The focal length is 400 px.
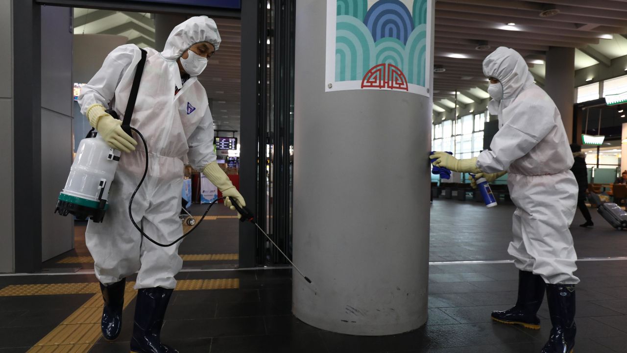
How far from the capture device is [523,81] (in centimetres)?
245

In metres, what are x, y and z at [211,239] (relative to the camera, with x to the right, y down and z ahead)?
(-1.55, 0.95, 6.11)

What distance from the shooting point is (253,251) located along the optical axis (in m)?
4.11

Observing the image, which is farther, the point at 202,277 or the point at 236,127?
the point at 236,127

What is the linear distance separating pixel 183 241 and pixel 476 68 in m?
12.0

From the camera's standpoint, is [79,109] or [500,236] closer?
[500,236]

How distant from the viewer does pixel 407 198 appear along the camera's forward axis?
2463 millimetres

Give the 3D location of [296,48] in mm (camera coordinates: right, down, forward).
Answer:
(-117, -862, 2711)

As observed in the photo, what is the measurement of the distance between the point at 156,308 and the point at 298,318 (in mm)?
973

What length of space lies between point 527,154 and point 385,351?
54.7 inches

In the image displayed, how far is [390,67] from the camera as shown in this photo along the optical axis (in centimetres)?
237

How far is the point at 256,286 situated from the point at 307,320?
1005 millimetres

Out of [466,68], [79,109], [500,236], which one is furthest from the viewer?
[466,68]

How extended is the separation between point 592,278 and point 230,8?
4392 mm

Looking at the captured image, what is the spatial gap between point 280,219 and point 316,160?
6.13ft

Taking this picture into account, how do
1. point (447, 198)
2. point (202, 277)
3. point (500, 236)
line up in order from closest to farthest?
point (202, 277) → point (500, 236) → point (447, 198)

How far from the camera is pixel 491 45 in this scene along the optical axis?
11.1 metres

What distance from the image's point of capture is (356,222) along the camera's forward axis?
241 centimetres

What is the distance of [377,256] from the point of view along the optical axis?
2.41m

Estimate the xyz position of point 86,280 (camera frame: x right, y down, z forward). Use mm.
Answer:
(-2022, 927, 3588)

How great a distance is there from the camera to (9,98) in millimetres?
3736

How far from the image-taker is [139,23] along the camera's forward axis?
15.3m

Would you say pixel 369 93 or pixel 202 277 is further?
pixel 202 277
